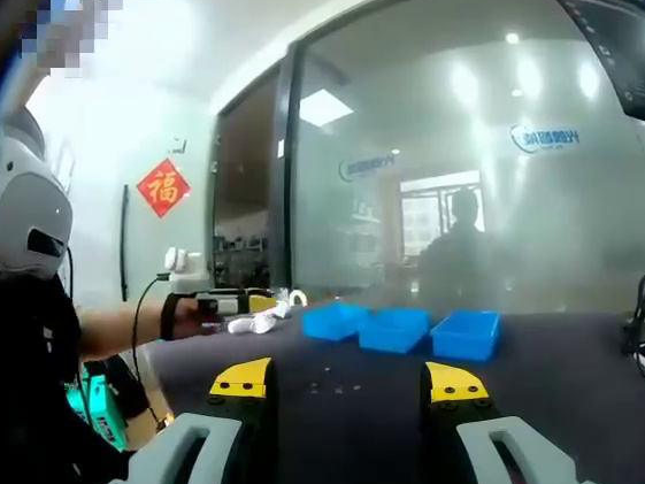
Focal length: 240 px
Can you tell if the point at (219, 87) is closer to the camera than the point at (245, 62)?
No.
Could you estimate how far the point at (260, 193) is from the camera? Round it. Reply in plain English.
The point at (260, 193) has a depth from the camera of 139 cm.
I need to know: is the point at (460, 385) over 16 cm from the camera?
No.
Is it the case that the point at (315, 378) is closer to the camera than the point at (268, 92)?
Yes.
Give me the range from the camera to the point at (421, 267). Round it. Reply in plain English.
From the lens, the point at (421, 267) is about 72 cm away.
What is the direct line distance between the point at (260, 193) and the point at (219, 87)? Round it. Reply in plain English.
The Euclidean distance from the point at (260, 193) to the point at (219, 87) measures 122 cm.
